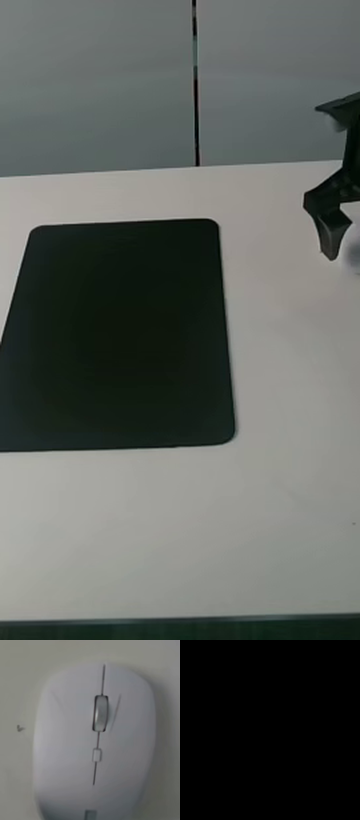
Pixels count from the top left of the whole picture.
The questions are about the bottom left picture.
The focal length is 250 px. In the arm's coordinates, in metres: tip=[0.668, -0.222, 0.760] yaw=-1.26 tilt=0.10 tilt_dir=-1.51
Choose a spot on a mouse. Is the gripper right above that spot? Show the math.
Mouse: at (94, 752)
Where the gripper would land: (82, 790)
Offset right in the image ≈ 0.006 m
Offset up in the image ≈ 0.019 m
Image right, in the arm's axes = (cos(yaw), sin(yaw)) = (cos(-1.26), sin(-1.26)) = (0.306, -0.952)
Image up, in the arm's axes = (-sin(yaw), cos(yaw)) = (0.952, 0.306)
Move = offset right · image right + offset up · image up = 0.006 · (0.306, -0.952) + 0.019 · (0.952, 0.306) = (0.020, 0.000) m
New position = tip + move = (0.668, -0.222) + (0.020, 0.000) = (0.688, -0.222) m
Distance to move = √(0.020² + 0.000²) = 0.02000 m
Lined up (within 0.02 m)? 0.02000 ≥ 0.02, so no
